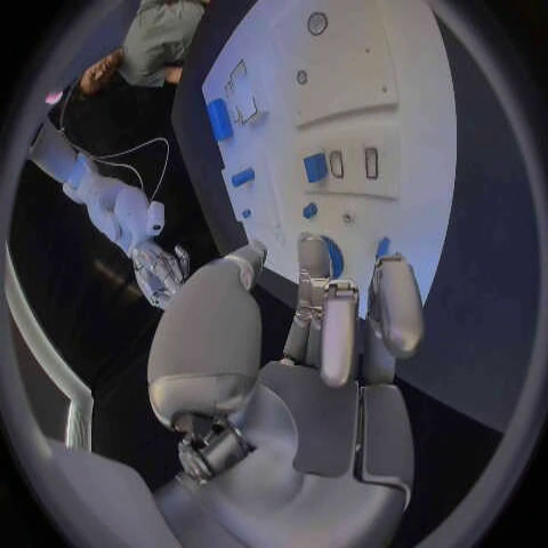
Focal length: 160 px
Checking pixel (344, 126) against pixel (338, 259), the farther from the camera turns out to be pixel (338, 259).
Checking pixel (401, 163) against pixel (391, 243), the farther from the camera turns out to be pixel (391, 243).
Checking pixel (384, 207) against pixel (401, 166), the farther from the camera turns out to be pixel (384, 207).
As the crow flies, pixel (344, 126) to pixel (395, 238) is 10.5 cm.
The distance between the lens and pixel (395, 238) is 13.2 cm.
